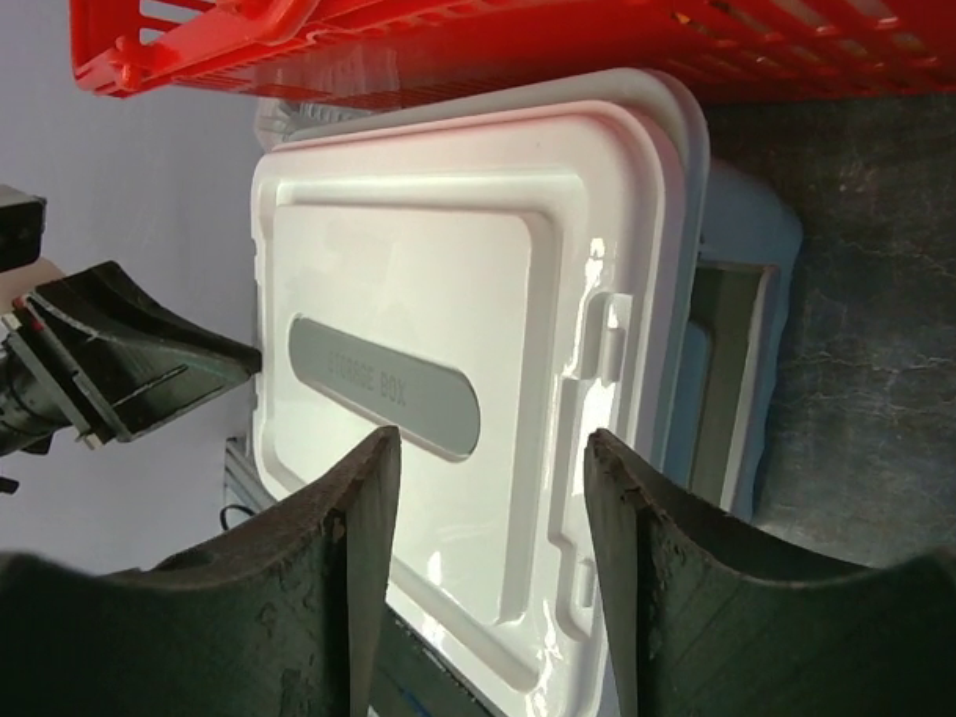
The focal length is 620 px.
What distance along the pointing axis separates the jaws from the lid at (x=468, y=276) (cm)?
9.1 cm ahead.
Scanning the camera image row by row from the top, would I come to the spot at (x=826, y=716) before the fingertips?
No.
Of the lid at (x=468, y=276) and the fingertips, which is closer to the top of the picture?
The lid at (x=468, y=276) is closer to the top edge than the fingertips.
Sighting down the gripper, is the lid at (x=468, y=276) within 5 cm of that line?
yes
